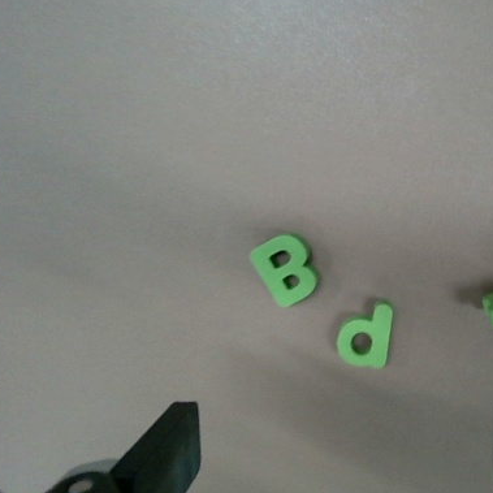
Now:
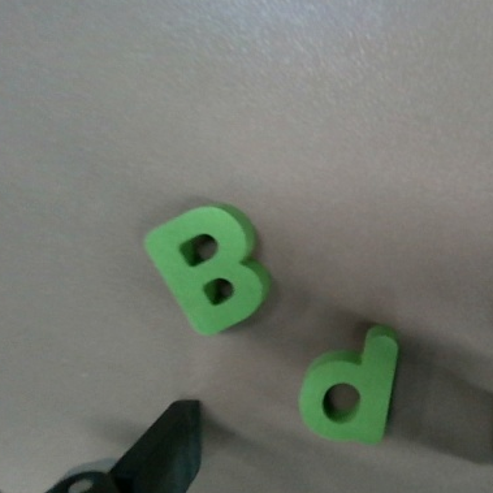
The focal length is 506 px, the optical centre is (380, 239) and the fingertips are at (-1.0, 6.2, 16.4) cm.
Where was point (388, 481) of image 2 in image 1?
[389, 391]
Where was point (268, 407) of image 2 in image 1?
[318, 347]
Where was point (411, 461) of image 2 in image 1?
[402, 378]
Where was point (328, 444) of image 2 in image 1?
[354, 368]
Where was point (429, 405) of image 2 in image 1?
[411, 344]
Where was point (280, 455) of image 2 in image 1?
[326, 377]
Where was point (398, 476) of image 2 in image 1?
[395, 387]
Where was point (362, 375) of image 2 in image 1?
[373, 327]
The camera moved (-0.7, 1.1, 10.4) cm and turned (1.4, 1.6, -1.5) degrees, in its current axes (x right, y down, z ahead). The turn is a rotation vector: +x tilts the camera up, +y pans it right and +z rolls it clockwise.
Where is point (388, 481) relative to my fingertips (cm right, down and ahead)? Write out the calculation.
In image 1: (389, 391)
Lens distortion: small
With the camera's turn undone = (389, 391) rotated by (-1.4, -1.6, 1.5) degrees = (371, 405)
Shift in y = 405 − 481 = -76 px
Pixels from centre = 405 − 239 = 166 px
Depth = (focal length × move down − pixels from centre × move ahead) / shift = (506 × 1.1 − 166 × 10.4) / (-76) = (556.6 − 1726.4) / (-76) = -1169.8 / (-76) = 15.4 cm
Right of the camera = (x − centre x) × depth / focal length = (388 − 380) × 15.4 / 506 = 0.2 cm
Down from the camera = (y − centre y) × depth / focal length = (481 − 239) × 15.4 / 506 = 7.4 cm
From the fingertips = (right, down, depth) − fingertips = (0.2, 7.4, 15.4) − (-1.0, 6.2, 16.4) = (1.2, 1.2, -1.0) cm
Between the fingers? maybe
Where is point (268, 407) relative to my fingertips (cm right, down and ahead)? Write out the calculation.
In image 1: (318, 347)
Lens distortion: small
With the camera's turn undone = (318, 347) rotated by (-1.4, -1.6, 1.5) degrees = (300, 359)
Shift in y = 359 − 407 = -48 px
Pixels from centre = 359 − 239 = 120 px
Depth = (focal length × move down − pixels from centre × move ahead) / shift = (506 × 1.1 − 120 × 10.4) / (-48) = (556.6 − 1248) / (-48) = -691.4 / (-48) = 14.4 cm
Right of the camera = (x − centre x) × depth / focal length = (268 − 380) × 14.4 / 506 = -3.2 cm
Down from the camera = (y − centre y) × depth / focal length = (407 − 239) × 14.4 / 506 = 4.8 cm
From the fingertips = (right, down, depth) − fingertips = (-3.2, 4.8, 14.4) − (-1.0, 6.2, 16.4) = (-2.2, -1.4, -2.0) cm
Between the fingers? maybe
